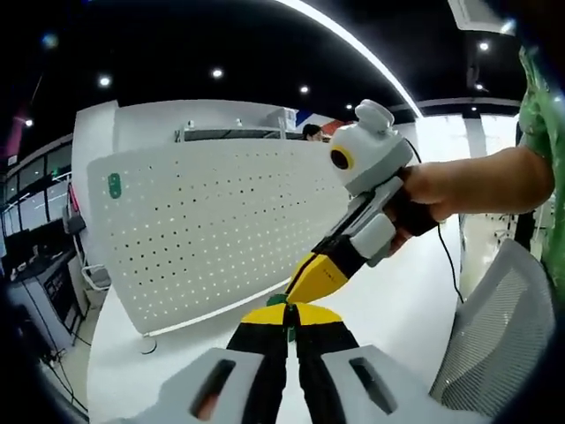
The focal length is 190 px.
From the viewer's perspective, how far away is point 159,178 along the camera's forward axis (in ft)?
0.906

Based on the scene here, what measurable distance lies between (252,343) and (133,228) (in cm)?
32.4

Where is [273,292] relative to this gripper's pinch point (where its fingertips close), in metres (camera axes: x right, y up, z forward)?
(-0.033, -0.142, 0.316)

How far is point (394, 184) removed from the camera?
128 mm

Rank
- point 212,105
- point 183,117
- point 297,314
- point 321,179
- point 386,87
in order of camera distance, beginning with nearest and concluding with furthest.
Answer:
point 297,314
point 321,179
point 183,117
point 212,105
point 386,87

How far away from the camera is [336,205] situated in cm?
59.3

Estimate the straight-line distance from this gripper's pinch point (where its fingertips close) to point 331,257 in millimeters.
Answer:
40

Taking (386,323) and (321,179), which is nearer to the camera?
(386,323)

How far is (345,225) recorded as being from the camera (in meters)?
0.172

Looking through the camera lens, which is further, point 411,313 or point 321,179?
point 321,179

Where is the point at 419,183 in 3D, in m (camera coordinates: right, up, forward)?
(0.122, 0.030, 0.138)

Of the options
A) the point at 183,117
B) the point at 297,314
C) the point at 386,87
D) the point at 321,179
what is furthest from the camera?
the point at 386,87

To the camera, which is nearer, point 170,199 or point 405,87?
point 170,199

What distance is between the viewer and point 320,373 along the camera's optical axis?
0.045m

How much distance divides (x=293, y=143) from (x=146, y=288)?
480 millimetres

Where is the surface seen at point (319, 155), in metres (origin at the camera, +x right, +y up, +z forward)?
(0.094, 0.181, 0.526)

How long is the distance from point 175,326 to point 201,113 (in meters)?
3.010

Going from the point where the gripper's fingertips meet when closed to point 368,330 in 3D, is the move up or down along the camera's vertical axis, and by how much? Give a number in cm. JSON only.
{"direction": "down", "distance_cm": 15.5}

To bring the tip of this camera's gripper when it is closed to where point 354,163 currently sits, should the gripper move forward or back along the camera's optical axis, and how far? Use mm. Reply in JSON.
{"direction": "forward", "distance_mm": 33}

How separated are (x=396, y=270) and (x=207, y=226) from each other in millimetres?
489

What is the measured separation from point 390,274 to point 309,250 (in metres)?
0.244

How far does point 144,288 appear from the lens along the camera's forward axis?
262 millimetres

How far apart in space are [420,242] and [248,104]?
335.3cm

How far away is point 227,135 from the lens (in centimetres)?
243.6

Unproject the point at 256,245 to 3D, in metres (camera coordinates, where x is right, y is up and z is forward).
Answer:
(-0.070, -0.066, 0.419)

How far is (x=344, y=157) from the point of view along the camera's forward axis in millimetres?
161

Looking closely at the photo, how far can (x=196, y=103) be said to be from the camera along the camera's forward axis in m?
2.312
